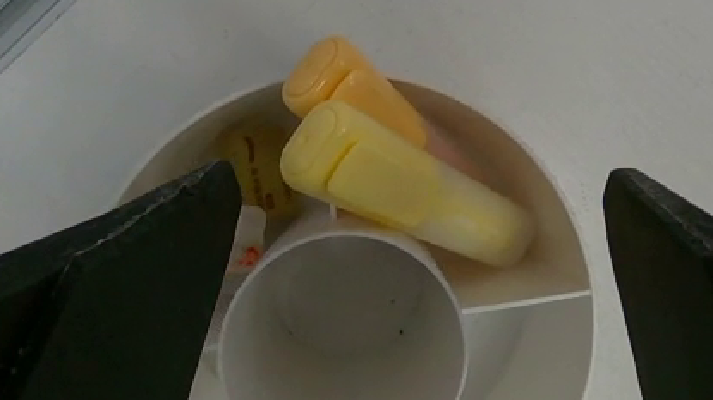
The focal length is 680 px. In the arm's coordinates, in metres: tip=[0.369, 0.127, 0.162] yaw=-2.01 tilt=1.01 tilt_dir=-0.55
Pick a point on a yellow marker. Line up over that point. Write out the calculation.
Yellow marker: at (406, 186)
Going straight down, the gripper lands at: (404, 181)
Gap right in the picture ≈ 0.000 m
Gap up in the picture ≈ -0.001 m
Picture right, in the arm's axes = (cos(yaw), sin(yaw)) = (cos(-2.01), sin(-2.01)) = (-0.425, -0.905)
Picture up, in the arm's axes = (-sin(yaw), cos(yaw)) = (0.905, -0.425)
Move = gap right × picture right + gap up × picture up = 0.000 × (-0.425, -0.905) + (-0.001) × (0.905, -0.425) = (-0.001, 0.000) m
Target = tip + move = (0.369, 0.127) + (-0.001, 0.000) = (0.368, 0.127) m
Distance to move = √((-0.001)² + 0.000²) = 0.001 m
Lined up before moving (within 0.02 m)? 0.001 < 0.02, so yes
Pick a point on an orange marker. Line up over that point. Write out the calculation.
Orange marker: at (356, 83)
Going straight down, the gripper lands at: (404, 181)
Gap right in the picture ≈ -0.013 m
Gap up in the picture ≈ 0.025 m
Picture right, in the arm's axes = (cos(yaw), sin(yaw)) = (cos(-2.01), sin(-2.01)) = (-0.425, -0.905)
Picture up, in the arm's axes = (-sin(yaw), cos(yaw)) = (0.905, -0.425)
Move = gap right × picture right + gap up × picture up = -0.013 × (-0.425, -0.905) + 0.025 × (0.905, -0.425) = (0.028, 0.001) m
Target = tip + move = (0.369, 0.127) + (0.028, 0.001) = (0.397, 0.128) m
Distance to move = √(0.028² + 0.001²) = 0.028 m
Lined up before moving (within 0.02 m)? 0.028 ≥ 0.02, so no
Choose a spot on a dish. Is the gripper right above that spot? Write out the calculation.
Dish: at (499, 383)
Going straight down, the gripper lands at: (404, 181)
Gap right in the picture ≈ 0.045 m
Gap up in the picture ≈ -0.075 m
Picture right, in the arm's axes = (cos(yaw), sin(yaw)) = (cos(-2.01), sin(-2.01)) = (-0.425, -0.905)
Picture up, in the arm's axes = (-sin(yaw), cos(yaw)) = (0.905, -0.425)
Move = gap right × picture right + gap up × picture up = 0.045 × (-0.425, -0.905) + (-0.075) × (0.905, -0.425) = (-0.087, -0.009) m
Target = tip + move = (0.369, 0.127) + (-0.087, -0.009) = (0.282, 0.118) m
Distance to move = √((-0.087)² + (-0.009)²) = 0.087 m
Lined up (within 0.02 m)? 0.087 ≥ 0.02, so no
